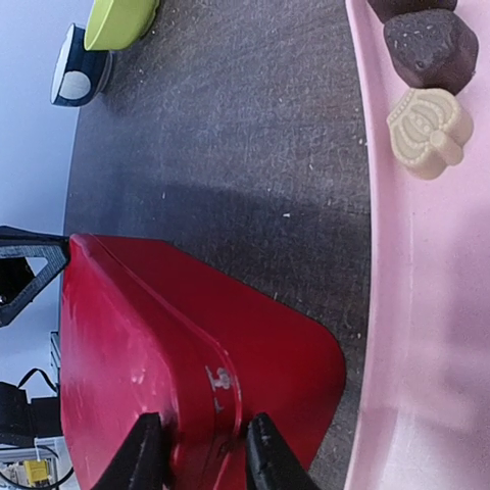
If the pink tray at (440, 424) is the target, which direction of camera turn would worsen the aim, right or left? Left
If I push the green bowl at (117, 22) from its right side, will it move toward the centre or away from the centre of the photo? Away from the centre
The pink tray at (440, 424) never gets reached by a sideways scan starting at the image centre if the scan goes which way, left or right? Left
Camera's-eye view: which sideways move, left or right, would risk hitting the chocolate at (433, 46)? Right
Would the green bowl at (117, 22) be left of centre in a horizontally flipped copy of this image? No
